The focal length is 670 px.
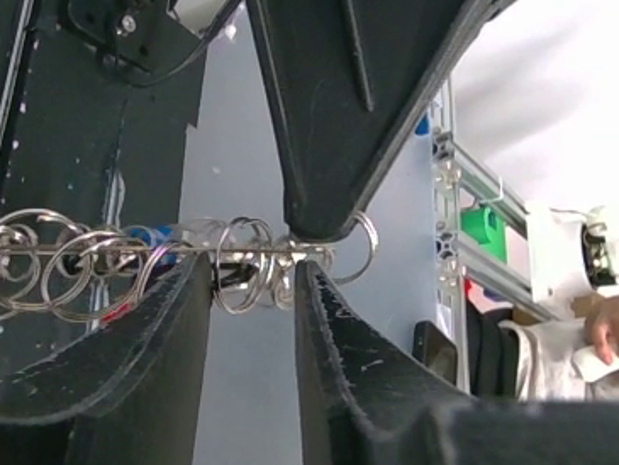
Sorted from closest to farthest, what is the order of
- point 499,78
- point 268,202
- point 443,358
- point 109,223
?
point 109,223 → point 268,202 → point 443,358 → point 499,78

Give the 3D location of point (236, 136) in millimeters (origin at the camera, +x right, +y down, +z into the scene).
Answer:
(-52, -69, 468)

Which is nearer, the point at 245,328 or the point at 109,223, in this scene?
the point at 109,223

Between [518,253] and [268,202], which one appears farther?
[518,253]

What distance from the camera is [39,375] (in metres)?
0.08

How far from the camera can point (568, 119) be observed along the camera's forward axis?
4.830ft

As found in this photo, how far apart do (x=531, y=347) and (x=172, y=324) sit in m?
1.00

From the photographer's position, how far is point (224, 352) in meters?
0.43

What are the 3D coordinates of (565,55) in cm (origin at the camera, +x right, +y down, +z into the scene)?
(47.7, -33.2, 124.1)

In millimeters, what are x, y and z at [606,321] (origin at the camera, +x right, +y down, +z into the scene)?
(419, 124, 964)

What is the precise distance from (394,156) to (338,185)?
0.60 inches

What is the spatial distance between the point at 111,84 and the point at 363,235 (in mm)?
291

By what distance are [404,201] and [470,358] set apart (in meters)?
0.27

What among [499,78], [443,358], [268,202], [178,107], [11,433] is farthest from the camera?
[499,78]

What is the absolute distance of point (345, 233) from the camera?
16.3 cm

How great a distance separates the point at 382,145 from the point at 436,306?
1.844ft

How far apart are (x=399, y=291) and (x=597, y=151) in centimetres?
116.5

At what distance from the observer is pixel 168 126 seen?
411 mm

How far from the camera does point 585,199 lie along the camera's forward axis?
185.1 cm

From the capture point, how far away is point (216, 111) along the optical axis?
0.45 meters

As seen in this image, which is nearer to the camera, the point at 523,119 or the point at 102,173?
the point at 102,173

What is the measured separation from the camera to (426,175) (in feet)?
2.44

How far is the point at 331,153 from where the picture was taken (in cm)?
16.1
